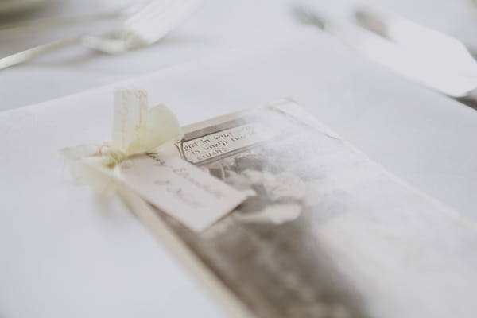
Prompt: whether the cream ribbon bow is farther from the viewer than the spot at (218, 101)
Return a boolean.
Response: false

Prompt: How far off is the ribbon tail at pixel (91, 169) from whoever took this picture in cm?
Response: Roughly 26.4 cm.

Prompt: How far does the camera sit from the place card in cm?
Response: About 26.4 cm from the camera.

Prompt: Tell me how far into the scene the spot at (71, 247) sits, measured from the camera. I need it in cm.
Response: Around 24.4 cm.

